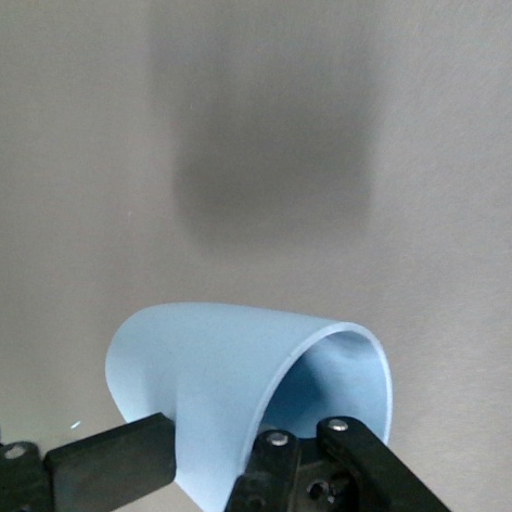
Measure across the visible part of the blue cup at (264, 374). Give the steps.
Actual span: about 7.2 cm
Opposite edges: (170, 418), (365, 329)
Span in the image = sqrt((365 - 170)^2 + (418 - 329)^2) = 214 px
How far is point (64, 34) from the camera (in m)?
0.292
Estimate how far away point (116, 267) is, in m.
0.334
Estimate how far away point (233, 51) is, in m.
0.248
